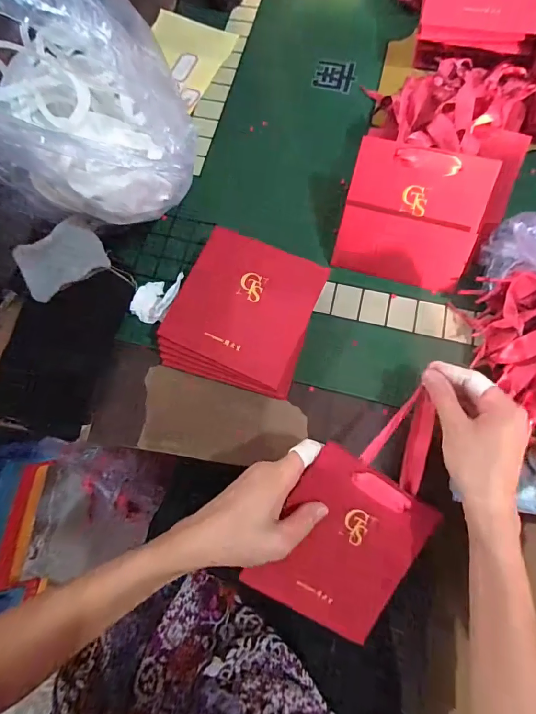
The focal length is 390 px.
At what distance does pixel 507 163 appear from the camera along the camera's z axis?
391 mm

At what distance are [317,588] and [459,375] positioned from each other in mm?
230

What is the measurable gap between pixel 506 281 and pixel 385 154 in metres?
0.177

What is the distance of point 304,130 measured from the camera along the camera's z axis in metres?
0.487

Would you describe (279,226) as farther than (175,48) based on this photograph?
No

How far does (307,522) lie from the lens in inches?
13.15

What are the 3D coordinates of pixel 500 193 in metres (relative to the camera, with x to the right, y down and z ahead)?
(0.248, -0.177, 0.396)

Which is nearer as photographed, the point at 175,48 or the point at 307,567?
the point at 307,567

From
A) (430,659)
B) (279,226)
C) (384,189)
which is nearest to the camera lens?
(384,189)

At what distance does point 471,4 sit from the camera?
0.432 meters

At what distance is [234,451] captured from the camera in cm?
41.5

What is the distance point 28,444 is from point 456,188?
30.50 inches

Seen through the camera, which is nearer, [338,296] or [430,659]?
[338,296]

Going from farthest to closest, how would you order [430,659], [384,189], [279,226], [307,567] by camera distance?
[430,659] > [279,226] > [384,189] > [307,567]

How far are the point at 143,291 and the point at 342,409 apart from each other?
25.5 cm

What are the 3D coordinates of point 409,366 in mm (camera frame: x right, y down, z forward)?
(150, 7, 409)

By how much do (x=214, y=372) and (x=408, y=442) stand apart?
0.204 metres

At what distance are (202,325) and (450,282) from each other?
275 mm

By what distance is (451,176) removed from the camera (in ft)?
1.241

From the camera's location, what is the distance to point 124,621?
0.458m

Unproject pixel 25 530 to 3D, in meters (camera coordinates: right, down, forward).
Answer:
(-0.468, 0.329, 0.777)

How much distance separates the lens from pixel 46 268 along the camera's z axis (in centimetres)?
36.2

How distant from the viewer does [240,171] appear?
0.478 meters
